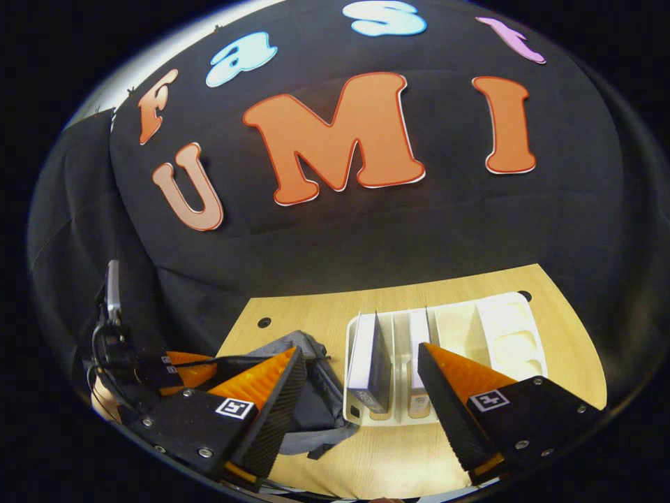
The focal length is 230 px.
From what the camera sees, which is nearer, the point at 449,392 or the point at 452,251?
the point at 449,392

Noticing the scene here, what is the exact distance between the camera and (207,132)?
433 millimetres

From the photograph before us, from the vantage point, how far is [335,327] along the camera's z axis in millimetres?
604

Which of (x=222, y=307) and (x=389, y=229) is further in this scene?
(x=222, y=307)

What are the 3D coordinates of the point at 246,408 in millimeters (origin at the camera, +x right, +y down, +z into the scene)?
(-38, 72, 65)

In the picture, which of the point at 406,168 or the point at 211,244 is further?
the point at 211,244

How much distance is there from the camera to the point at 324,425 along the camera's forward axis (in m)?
0.34

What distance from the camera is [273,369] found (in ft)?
0.37

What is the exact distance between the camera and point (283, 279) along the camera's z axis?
0.74 m

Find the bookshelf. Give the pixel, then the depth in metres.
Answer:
[511,328], 0.267 metres

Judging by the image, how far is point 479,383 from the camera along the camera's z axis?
0.236 feet

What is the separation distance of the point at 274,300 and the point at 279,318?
0.12 metres

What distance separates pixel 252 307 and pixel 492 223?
0.87 m

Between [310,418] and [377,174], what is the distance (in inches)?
24.82

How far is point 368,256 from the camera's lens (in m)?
0.62

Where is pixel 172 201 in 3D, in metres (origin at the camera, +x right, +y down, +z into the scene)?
(-0.556, -0.194, 0.590)

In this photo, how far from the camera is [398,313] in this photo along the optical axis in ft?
1.24

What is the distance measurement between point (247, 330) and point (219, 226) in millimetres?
404
